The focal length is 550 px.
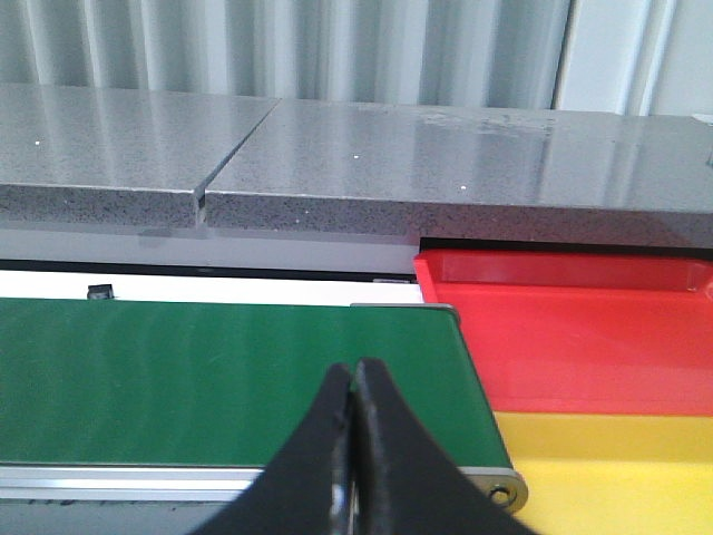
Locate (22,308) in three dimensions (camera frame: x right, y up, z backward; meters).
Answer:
(-0.214, -0.034, -0.358)

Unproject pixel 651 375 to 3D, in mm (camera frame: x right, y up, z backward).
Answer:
(234, -94, -435)

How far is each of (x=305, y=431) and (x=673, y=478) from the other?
13.28 inches

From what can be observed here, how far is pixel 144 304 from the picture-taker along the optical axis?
36.9 centimetres

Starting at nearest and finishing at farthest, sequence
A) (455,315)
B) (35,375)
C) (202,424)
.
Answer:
(202,424)
(35,375)
(455,315)

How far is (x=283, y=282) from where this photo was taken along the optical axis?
0.56m

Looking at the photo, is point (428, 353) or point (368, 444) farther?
point (428, 353)

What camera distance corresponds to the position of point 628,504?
12.42 inches

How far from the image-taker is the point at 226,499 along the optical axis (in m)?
0.24

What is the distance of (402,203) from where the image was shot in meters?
0.52

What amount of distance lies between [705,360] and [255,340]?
1.218ft

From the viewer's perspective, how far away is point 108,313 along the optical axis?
35.7cm

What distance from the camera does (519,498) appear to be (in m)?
0.24

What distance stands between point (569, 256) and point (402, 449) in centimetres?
51.8

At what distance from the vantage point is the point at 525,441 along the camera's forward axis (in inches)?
13.36

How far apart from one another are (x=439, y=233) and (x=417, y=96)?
20.98 inches

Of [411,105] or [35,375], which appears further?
[411,105]

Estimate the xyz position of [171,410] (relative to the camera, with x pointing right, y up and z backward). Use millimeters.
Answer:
(-91, -78, -277)

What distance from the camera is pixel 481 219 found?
52.7 centimetres

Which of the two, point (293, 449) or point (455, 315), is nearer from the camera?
point (293, 449)

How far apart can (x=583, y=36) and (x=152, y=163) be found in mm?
753

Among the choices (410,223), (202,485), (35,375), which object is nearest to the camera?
(202,485)

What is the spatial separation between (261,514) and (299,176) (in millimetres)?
524
